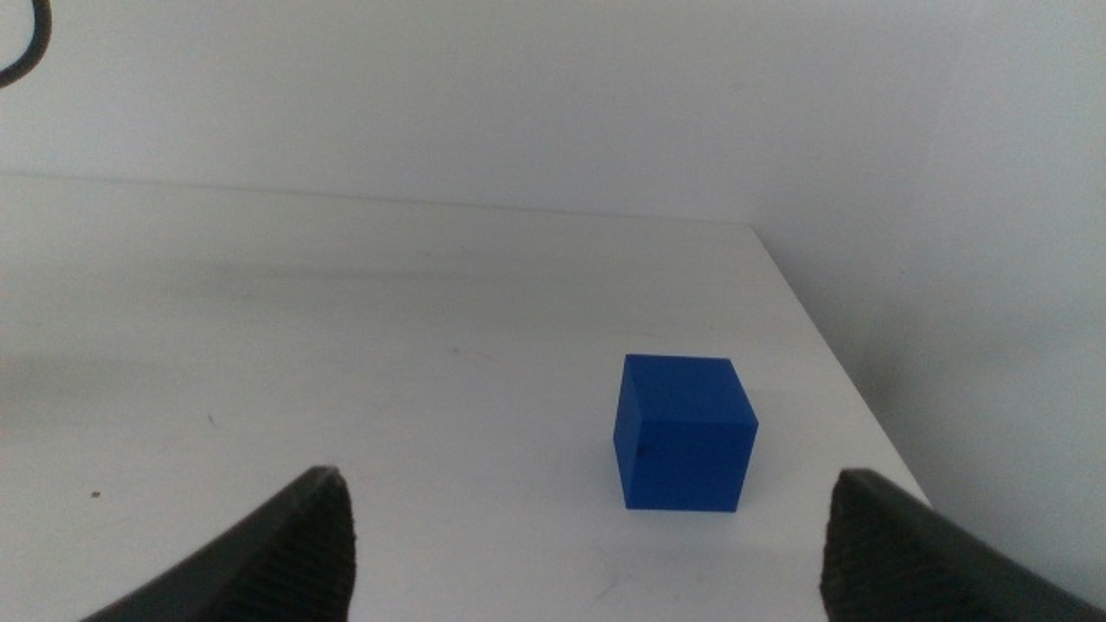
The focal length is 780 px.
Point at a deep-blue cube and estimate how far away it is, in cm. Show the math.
Position in the image: (685, 424)
Edges: (682, 509), (689, 359)
Apparent span = √((689 − 682)² + (509 − 359)²) = 150 px
Physical span ≈ 6.7 cm
Distance from the camera = focal length × physical span / apparent span = 780 × 6.7 / 150 = 34.8 cm
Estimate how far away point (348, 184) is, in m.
0.62
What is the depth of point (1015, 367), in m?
0.51
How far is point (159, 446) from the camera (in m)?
0.35
